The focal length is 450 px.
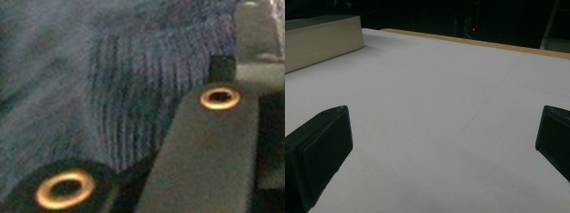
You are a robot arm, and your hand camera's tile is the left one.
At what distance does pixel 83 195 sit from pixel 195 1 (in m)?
0.087

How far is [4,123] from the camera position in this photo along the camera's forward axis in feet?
0.584

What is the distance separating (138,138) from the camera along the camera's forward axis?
0.146 meters

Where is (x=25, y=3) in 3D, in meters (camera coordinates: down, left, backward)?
(-0.036, 0.038, -0.162)

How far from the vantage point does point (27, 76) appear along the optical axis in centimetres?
17.4

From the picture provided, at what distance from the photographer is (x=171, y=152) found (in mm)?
69

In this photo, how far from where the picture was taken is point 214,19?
137mm

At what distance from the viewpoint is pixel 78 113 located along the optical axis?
16.1 cm

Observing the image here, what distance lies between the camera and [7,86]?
17.8 cm

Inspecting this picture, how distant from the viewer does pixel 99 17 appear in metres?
0.154

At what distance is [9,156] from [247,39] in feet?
0.354

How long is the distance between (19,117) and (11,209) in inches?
4.45

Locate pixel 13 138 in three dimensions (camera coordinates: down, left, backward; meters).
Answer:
(0.010, 0.044, -0.174)

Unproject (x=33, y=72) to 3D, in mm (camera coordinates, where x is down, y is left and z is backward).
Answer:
(-13, 37, -173)

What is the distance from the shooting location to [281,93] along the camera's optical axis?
3.34 inches
